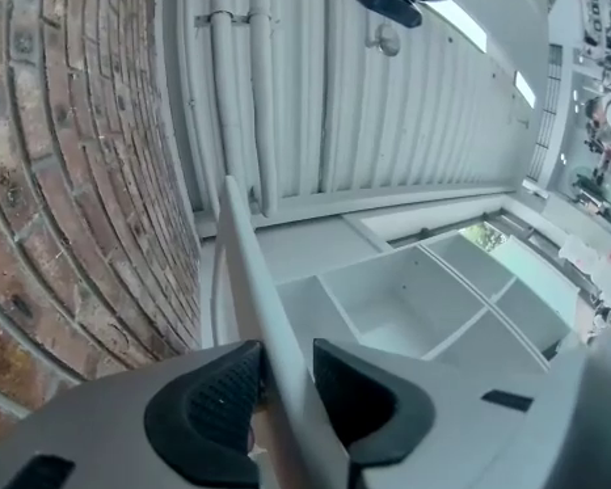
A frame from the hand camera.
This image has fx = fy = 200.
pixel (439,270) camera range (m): 0.591
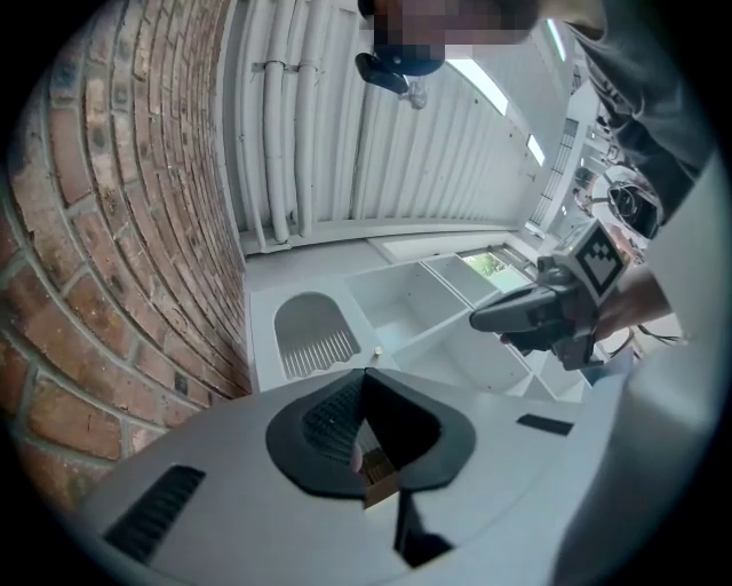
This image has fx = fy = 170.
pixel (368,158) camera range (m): 1.248
